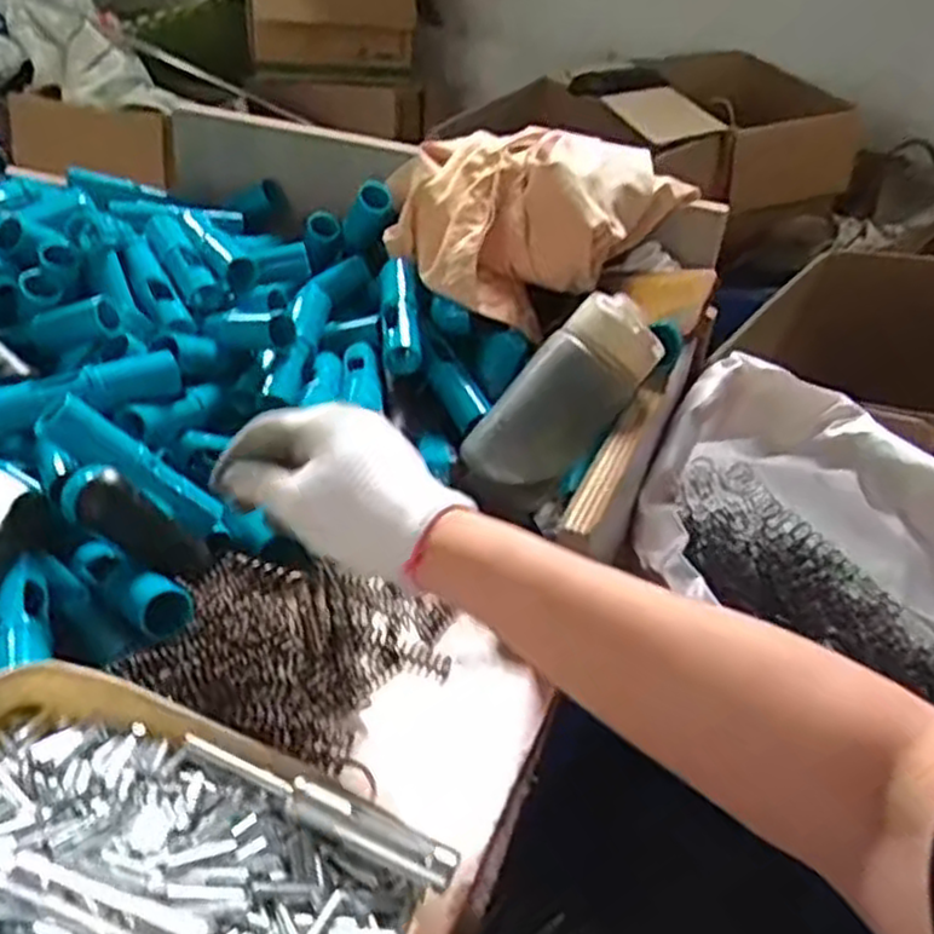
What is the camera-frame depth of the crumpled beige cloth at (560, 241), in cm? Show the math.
Opposite edges: (460, 306), (640, 149)
Actual span across the line of sight: about 20.7 cm
Apparent span = sqrt((640 - 460)^2 + (306 - 149)^2) = 239 px
Focal length: about 880 px
Depth = focal length * actual span / apparent span = 880 * 20.7 / 239 = 76.2 cm
